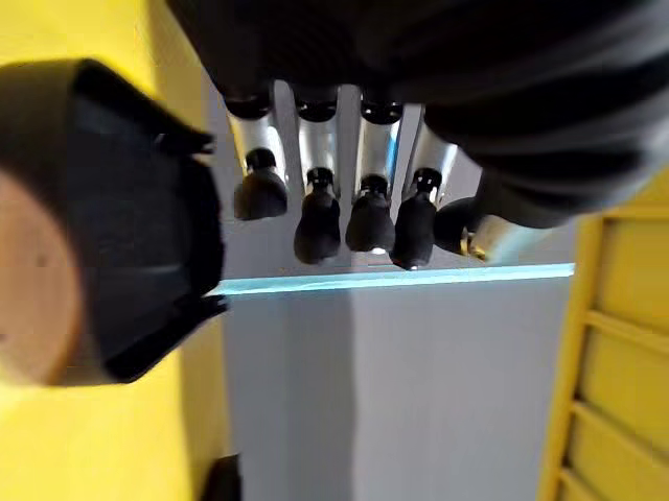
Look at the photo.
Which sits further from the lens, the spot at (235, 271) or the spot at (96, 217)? The spot at (235, 271) is the farther one.
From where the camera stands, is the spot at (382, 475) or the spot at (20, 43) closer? It's the spot at (20, 43).
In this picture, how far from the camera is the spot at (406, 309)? I'd estimate 81.6 cm.
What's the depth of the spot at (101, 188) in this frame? It's about 16.8 cm away.
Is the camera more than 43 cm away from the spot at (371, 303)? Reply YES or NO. YES
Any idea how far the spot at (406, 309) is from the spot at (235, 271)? They're about 42.1 cm apart.
